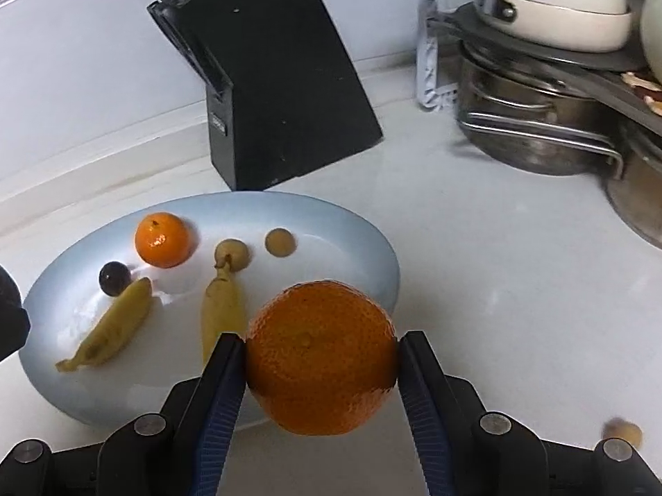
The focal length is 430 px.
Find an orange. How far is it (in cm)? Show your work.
Pixel: (320, 349)
Edge pixels: (246, 357), (397, 357)
Size in the image = 397 − 246 = 151 px
True size ≈ 4.1 cm
Depth = focal length × true size / size in the image = 430 × 4.1 / 151 = 11.7 cm
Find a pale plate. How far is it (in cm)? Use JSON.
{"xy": [343, 245], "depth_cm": 33.7}
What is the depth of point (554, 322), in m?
0.275
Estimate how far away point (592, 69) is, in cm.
30.3
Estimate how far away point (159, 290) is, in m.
0.328
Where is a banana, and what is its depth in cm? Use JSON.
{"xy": [115, 327], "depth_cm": 27.7}
